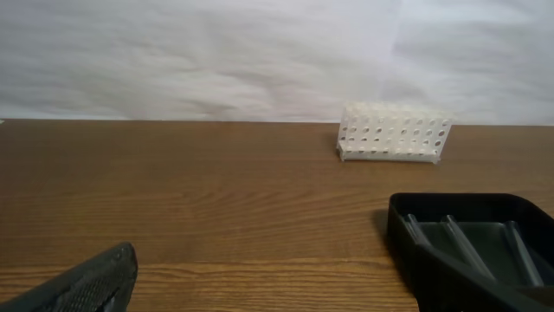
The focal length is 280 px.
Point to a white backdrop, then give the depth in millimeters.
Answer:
(174, 52), 569 millimeters

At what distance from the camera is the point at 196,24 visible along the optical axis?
0.543 m

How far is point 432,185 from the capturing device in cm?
44.6

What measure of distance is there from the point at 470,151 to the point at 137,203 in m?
0.610

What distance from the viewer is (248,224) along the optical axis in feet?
1.161

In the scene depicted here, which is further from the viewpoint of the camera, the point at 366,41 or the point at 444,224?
the point at 366,41

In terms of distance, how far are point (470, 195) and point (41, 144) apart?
0.703 meters

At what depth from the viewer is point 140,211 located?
37.0 centimetres

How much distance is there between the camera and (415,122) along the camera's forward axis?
46.1 cm

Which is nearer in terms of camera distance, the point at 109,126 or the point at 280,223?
the point at 280,223

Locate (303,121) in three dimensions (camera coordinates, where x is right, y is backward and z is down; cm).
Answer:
(7.3, -64.9, -8.1)

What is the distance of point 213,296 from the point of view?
26.8 cm

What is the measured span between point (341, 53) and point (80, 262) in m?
0.550

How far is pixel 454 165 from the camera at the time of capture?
50.4 centimetres

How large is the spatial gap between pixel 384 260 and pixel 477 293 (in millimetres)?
271

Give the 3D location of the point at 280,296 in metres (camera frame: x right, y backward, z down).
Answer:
(0.009, -0.271, 0.136)

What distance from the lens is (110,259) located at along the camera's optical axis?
83mm

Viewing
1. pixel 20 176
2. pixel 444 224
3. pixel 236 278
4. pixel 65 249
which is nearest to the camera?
pixel 236 278
